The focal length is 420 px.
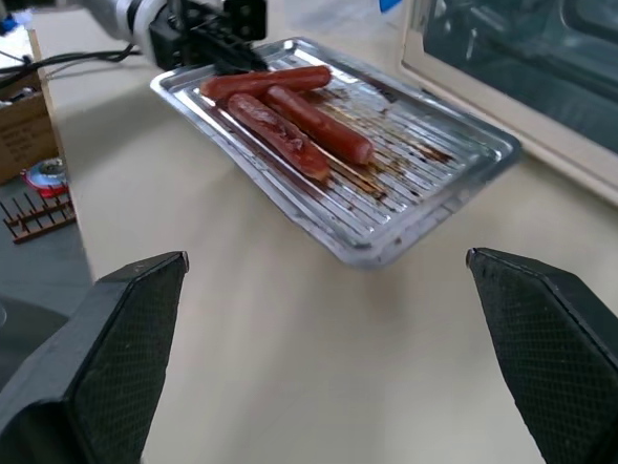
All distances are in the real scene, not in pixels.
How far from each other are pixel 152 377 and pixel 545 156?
0.290 m

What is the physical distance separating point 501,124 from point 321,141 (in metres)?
0.146

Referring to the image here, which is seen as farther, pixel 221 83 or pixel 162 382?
pixel 221 83

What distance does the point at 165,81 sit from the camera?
0.290m

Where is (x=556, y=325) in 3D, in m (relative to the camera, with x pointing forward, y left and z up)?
(0.069, -0.042, -0.016)

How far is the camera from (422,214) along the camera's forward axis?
0.693 feet

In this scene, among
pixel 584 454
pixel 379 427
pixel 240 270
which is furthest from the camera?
pixel 240 270

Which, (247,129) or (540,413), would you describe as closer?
(540,413)

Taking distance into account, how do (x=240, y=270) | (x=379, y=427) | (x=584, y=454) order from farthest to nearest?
(x=240, y=270) → (x=379, y=427) → (x=584, y=454)

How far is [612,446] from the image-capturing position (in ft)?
0.192

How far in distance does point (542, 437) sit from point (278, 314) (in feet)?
0.567

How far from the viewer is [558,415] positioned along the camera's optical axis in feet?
0.224

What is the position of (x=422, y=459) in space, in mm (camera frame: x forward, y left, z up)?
(174, -48, -96)

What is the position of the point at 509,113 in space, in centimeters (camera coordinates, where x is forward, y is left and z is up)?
(29.7, -14.5, 8.6)

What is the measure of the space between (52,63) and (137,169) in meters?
0.200

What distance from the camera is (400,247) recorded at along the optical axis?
0.195 meters

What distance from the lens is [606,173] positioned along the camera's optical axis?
25.4cm

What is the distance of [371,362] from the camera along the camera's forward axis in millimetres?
209

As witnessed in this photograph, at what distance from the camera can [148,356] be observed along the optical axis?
0.077 metres

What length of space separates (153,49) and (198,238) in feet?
0.539

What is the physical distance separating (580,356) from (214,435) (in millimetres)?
170

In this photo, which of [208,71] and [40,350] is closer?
[40,350]

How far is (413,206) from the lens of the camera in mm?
217
